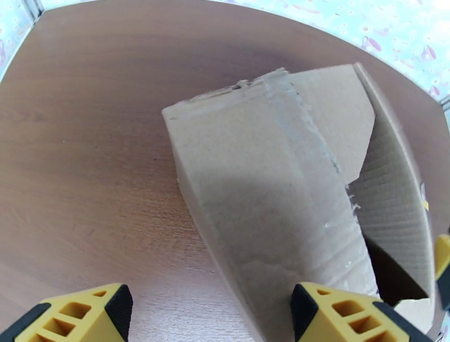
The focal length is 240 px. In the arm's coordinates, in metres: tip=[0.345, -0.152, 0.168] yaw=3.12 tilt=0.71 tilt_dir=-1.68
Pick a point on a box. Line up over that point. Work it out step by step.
Box: at (296, 167)
Where the gripper would land: (202, 256)
Offset right in the image ~ 0.033 m
Offset up in the image ~ 0.054 m
Image right, in the arm's axes = (cos(yaw), sin(yaw)) = (cos(3.12), sin(3.12)) = (-1.000, 0.022)
Image up, in the arm's axes = (-sin(yaw), cos(yaw)) = (-0.022, -1.000)
Move = offset right * image right + offset up * image up = 0.033 * (-1.000, 0.022) + 0.054 * (-0.022, -1.000) = (-0.034, -0.053) m
Goal = tip + move = (0.345, -0.152) + (-0.034, -0.053) = (0.311, -0.205) m
Length of the move = sqrt((-0.034)**2 + (-0.053)**2) = 0.063 m
Lined up before the move (within 0.02 m)? 0.063 >= 0.02, so no
